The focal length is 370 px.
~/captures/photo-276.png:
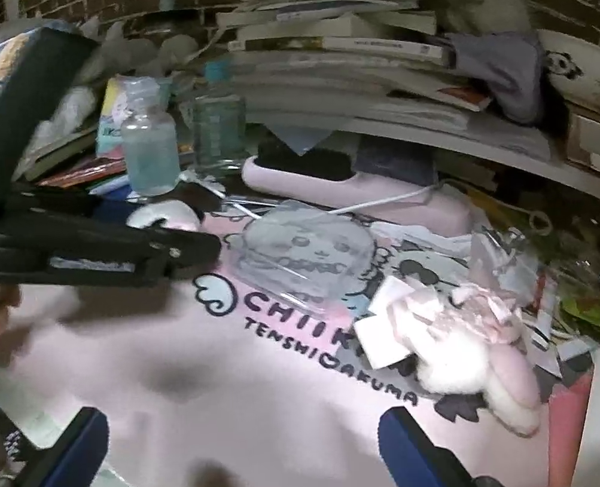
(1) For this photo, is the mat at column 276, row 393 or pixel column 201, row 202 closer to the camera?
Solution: mat at column 276, row 393
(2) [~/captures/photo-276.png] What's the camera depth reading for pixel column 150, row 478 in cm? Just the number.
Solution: 12.3
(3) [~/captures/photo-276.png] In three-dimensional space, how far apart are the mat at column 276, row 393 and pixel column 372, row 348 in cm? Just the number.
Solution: 5.3
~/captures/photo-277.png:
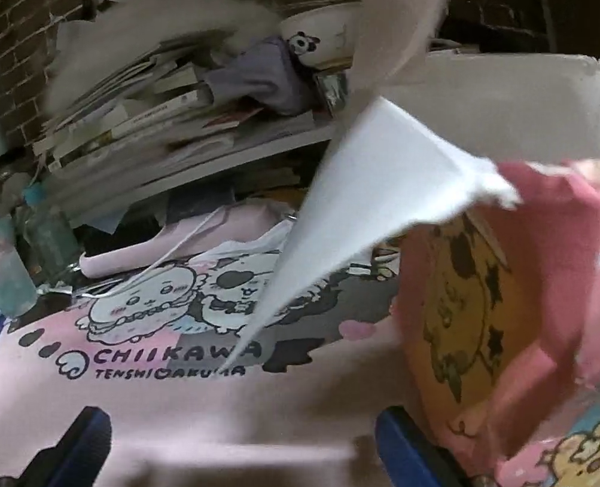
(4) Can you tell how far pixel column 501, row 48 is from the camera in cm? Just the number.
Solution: 35.7
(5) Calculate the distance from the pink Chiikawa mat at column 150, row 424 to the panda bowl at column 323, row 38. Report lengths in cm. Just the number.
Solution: 35.8
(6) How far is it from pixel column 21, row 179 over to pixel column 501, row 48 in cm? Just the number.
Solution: 72.1
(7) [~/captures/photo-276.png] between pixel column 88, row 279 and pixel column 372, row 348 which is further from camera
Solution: pixel column 372, row 348
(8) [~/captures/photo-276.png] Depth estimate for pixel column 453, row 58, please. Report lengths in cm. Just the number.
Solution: 28.9
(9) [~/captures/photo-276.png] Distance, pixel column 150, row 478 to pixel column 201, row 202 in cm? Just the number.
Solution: 22.6
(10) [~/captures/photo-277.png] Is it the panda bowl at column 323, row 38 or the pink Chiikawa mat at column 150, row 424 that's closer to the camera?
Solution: pink Chiikawa mat
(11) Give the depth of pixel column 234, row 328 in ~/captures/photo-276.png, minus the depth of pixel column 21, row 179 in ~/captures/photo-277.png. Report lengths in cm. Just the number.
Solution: -27.5
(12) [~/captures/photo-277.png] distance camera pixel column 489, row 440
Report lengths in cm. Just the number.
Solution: 7.3
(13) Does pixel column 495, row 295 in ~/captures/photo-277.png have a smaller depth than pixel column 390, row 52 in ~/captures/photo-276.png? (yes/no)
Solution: yes
